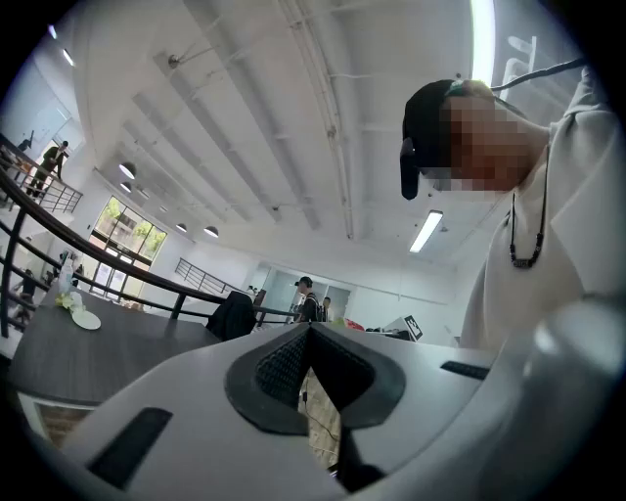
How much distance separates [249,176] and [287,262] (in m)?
2.647

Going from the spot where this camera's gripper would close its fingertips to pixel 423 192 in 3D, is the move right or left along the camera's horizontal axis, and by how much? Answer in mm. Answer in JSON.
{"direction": "right", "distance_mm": 1824}

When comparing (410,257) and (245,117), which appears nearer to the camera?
(245,117)

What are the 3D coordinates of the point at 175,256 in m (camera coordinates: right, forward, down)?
(-6.340, 5.497, 0.313)

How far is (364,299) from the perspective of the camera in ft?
11.119

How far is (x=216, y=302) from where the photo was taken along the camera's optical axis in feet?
4.321

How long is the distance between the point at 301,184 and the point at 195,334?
3.145 meters

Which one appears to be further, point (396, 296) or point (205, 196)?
point (205, 196)

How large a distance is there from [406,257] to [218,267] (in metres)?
6.350

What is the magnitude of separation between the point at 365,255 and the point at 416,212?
5.521 feet

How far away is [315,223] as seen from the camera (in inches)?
167.08

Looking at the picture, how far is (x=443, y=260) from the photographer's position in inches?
113.47

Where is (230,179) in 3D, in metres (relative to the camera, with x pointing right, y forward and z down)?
(-2.246, 3.598, -1.972)

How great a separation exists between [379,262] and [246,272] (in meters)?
4.241

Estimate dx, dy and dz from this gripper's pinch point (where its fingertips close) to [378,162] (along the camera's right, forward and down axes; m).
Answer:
(1.029, 1.874, -1.408)

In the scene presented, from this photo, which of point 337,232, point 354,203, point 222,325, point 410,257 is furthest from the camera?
point 337,232

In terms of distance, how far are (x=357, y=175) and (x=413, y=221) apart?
1.520 metres

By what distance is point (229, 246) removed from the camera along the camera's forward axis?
546.3cm

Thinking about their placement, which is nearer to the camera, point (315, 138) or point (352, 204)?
point (315, 138)

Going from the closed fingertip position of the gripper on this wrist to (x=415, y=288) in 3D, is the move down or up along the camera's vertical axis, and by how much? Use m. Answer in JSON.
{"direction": "down", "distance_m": 0.847}

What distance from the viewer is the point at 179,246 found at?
564.8 centimetres

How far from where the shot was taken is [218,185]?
3.900m

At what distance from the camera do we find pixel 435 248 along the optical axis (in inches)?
110.88

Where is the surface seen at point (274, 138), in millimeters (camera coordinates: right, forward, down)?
(-631, 2156, -1929)

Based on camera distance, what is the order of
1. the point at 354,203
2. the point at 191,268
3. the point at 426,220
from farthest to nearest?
1. the point at 191,268
2. the point at 354,203
3. the point at 426,220

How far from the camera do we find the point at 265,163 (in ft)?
9.462

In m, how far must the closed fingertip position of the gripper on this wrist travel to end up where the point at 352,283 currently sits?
3.735
